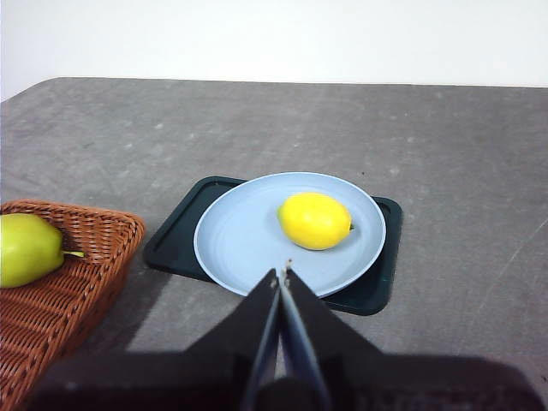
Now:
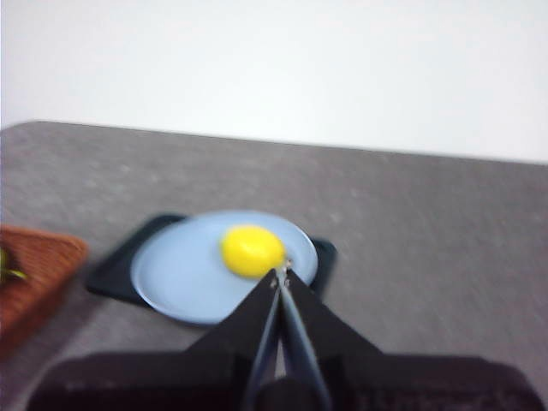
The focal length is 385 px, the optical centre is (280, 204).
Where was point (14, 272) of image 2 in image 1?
[72, 253]
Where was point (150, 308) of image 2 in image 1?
[217, 284]
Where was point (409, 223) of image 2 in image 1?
[478, 171]
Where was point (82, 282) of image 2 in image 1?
[142, 257]
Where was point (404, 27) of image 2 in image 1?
out of view
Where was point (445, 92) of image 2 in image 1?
[511, 12]
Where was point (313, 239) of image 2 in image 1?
[376, 198]
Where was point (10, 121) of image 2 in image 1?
[31, 79]
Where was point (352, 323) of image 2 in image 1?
[430, 291]
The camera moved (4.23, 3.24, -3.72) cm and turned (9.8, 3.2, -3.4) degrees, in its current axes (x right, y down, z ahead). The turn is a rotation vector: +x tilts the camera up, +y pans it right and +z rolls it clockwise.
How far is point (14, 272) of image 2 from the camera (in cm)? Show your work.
In image 1: (72, 253)
Lens distortion: small
With the camera's turn undone = (72, 253) rotated by (-9.8, -3.2, 3.4) degrees = (30, 311)
Parallax in y = 311 − 272 = 39 px
Pixels from centre = 311 − 204 = 107 px
Depth = (focal length × move down − pixels from centre × move ahead) ÷ parallax = (385 × 3.24 − 107 × (-3.72)) ÷ 39 = (1247.4 − (-398.04)) ÷ 39 = 1645.44 ÷ 39 = 42.2 cm
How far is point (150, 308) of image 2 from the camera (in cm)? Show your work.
In image 1: (217, 284)
Lens distortion: small
With the camera's turn undone = (217, 284) rotated by (-9.8, -3.2, 3.4) degrees = (184, 352)
Parallax in y = 352 − 308 = 44 px
Pixels from centre = 352 − 204 = 148 px
Depth = (focal length × move down − pixels from centre × move ahead) ÷ parallax = (385 × 3.24 − 148 × (-3.72)) ÷ 44 = (1247.4 − (-550.56)) ÷ 44 = 1797.96 ÷ 44 = 40.9 cm
